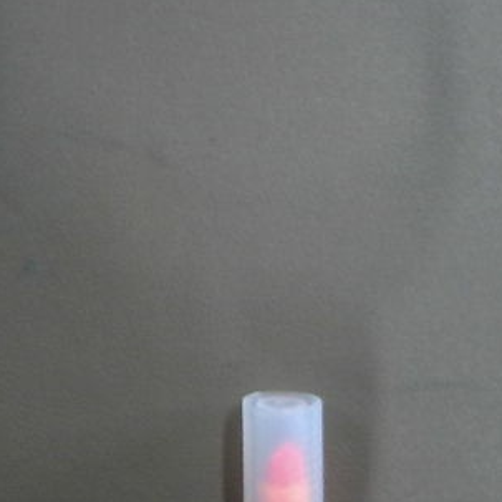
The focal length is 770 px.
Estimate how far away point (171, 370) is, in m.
0.158
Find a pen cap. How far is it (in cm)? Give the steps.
Location: (282, 421)
Edges: (245, 483), (322, 482)
Size in the image = √((322 - 245)² + (483 - 482)²) = 77 px
True size ≈ 1.5 cm
Depth = focal length × true size / size in the image = 770 × 1.5 / 77 = 15.0 cm
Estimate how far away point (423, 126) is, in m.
0.160
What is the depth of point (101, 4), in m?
0.160
